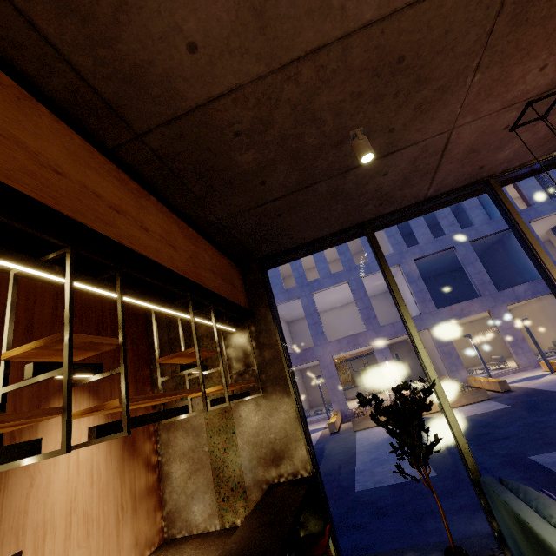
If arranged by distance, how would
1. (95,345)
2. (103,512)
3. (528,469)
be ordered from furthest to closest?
(528,469)
(103,512)
(95,345)

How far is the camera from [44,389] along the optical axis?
10.6 ft

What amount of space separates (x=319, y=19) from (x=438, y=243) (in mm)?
22153

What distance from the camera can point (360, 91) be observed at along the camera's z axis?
248cm

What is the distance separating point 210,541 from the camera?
3.68m

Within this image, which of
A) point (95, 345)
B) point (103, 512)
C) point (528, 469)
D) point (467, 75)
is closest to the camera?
point (95, 345)

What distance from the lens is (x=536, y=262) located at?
3982 millimetres

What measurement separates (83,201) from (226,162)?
1.36 metres

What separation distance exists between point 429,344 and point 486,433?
12.9m

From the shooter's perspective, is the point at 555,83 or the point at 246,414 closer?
the point at 555,83

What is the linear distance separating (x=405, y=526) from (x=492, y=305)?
1838cm

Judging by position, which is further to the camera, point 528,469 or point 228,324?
point 528,469

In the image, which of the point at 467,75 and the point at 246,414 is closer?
the point at 467,75

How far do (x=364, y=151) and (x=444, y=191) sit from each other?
2.55m

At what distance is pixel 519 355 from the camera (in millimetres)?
17453

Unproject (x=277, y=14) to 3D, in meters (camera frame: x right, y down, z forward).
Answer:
(0.00, -1.72, 1.82)

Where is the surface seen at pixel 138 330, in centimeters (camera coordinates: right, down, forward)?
(-252, 95, 503)

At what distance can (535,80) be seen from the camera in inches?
113

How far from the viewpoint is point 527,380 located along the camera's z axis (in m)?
14.1

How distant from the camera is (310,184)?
349 centimetres

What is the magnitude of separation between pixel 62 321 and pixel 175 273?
220 centimetres

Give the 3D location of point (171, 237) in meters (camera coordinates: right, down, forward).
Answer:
(-1.16, -0.44, 3.02)

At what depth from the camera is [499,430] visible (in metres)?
8.41
